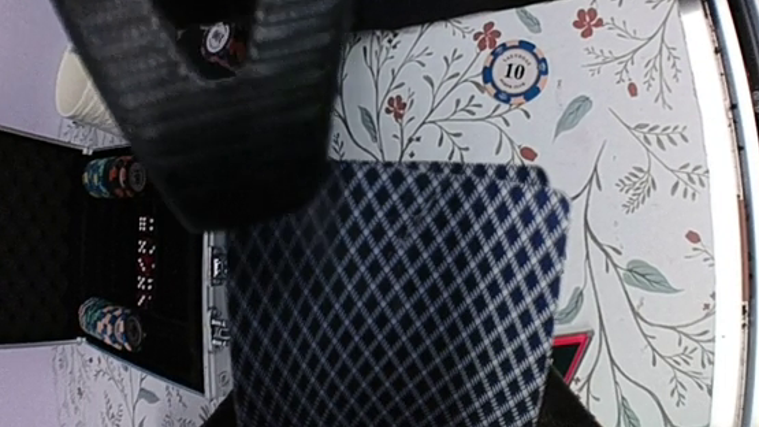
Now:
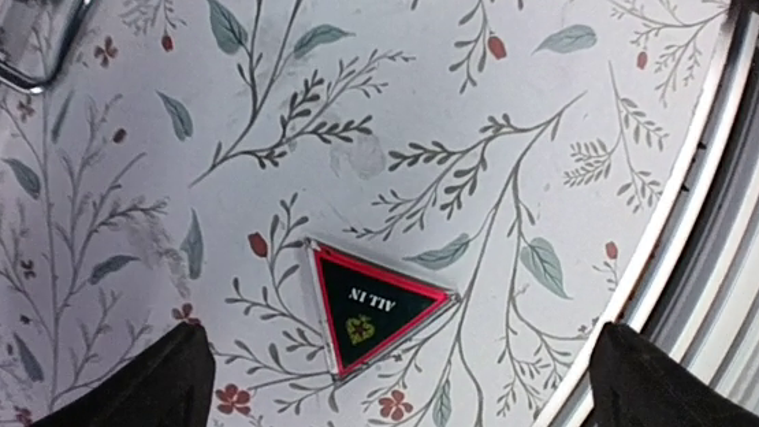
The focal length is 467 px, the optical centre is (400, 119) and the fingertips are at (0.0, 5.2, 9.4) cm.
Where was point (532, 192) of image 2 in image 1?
[607, 232]
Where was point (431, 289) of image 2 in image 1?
[573, 337]
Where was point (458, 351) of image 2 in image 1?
[618, 371]
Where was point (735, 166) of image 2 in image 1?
out of view
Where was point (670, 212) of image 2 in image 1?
[741, 172]
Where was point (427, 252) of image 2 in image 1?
[557, 313]
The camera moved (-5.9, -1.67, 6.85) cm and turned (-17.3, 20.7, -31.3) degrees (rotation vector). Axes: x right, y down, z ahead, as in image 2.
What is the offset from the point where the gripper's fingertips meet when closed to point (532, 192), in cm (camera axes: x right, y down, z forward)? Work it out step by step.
Match in image 1: (607, 232)
Lens distortion: significant, but it mostly cancels in the depth
With the camera's turn undone = (607, 232) rotated by (17.3, -20.7, 31.3) degrees = (386, 129)
Parallax in x = 386 - 532 = -146 px
Pixels from centre = 386 - 400 = -14 px
Depth = (focal length * move right - pixels from centre * move ahead) / parallax = (467 * (-5.9) - (-14) * 6.85) / (-146) = (-2755.3 - (-95.9)) / (-146) = -2659.4 / (-146) = 18.2 cm
Right of the camera ~ 5.3 cm
Down from the camera ~ 2.9 cm
From the fingertips = (right, down, depth) - fingertips = (5.3, 2.9, 18.2) - (0.0, 5.2, 9.4) = (5.3, -2.3, 8.8) cm
If I closed now, would that point be between the fingertips? no
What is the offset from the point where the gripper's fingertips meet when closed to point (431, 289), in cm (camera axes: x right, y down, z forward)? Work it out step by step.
Match in image 1: (573, 337)
Lens distortion: significant, but it mostly cancels in the depth
With the camera's turn undone = (573, 337) rotated by (17.3, -20.7, 31.3) degrees = (311, 191)
Parallax in x = 311 - 431 = -120 px
Pixels from centre = 311 - 400 = -89 px
Depth = (focal length * move right - pixels from centre * move ahead) / parallax = (467 * (-5.9) - (-89) * 6.85) / (-120) = (-2755.3 - (-609.65)) / (-120) = -2145.65 / (-120) = 17.9 cm
Right of the camera ~ 1.2 cm
Down from the camera ~ 6.8 cm
From the fingertips = (right, down, depth) - fingertips = (1.2, 6.8, 17.9) - (0.0, 5.2, 9.4) = (1.2, 1.6, 8.5) cm
If I closed now, would that point be between the fingertips? no
